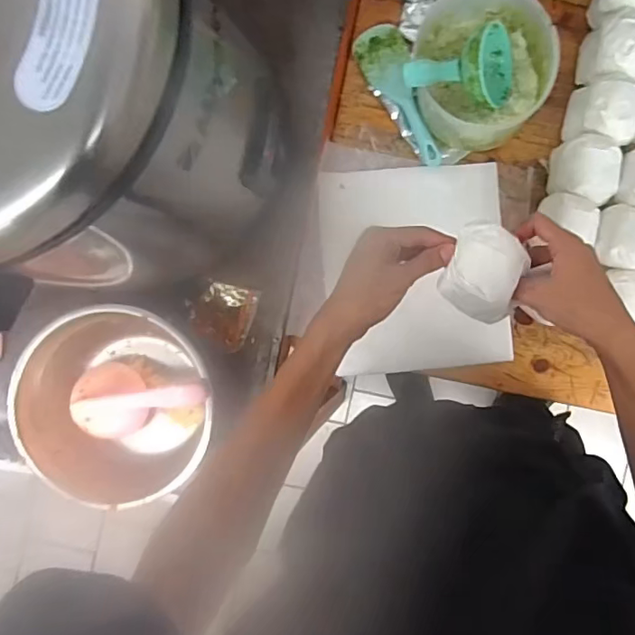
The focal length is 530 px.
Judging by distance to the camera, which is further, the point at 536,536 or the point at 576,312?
the point at 536,536

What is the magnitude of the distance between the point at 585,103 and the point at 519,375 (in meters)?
0.37

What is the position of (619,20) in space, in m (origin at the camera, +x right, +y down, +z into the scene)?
(0.368, -0.364, 0.581)

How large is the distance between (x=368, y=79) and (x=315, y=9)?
10.2 centimetres

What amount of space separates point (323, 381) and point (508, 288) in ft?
0.60

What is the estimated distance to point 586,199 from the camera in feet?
1.96

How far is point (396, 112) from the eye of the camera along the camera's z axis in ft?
2.30

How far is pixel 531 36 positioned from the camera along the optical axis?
0.61m

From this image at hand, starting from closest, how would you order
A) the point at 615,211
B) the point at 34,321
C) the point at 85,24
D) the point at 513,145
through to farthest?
1. the point at 85,24
2. the point at 615,211
3. the point at 513,145
4. the point at 34,321

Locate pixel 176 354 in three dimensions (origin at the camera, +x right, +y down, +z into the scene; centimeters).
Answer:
(-17.3, 4.8, 73.3)

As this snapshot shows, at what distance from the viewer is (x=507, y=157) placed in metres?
0.69

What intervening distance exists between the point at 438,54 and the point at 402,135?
0.11 m

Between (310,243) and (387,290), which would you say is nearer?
(387,290)

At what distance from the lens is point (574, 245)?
43.2cm

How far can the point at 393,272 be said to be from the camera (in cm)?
46.6

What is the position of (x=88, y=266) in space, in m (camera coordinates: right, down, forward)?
(-0.275, -0.064, 0.726)

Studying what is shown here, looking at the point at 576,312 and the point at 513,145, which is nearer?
the point at 576,312

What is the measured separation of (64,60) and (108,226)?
0.43 m

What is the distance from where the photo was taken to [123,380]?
2.332ft

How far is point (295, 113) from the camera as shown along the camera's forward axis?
0.67 m

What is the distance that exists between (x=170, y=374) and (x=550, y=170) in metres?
0.57

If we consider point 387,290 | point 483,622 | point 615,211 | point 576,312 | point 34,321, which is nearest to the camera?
point 576,312

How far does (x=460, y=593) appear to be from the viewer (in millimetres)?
554
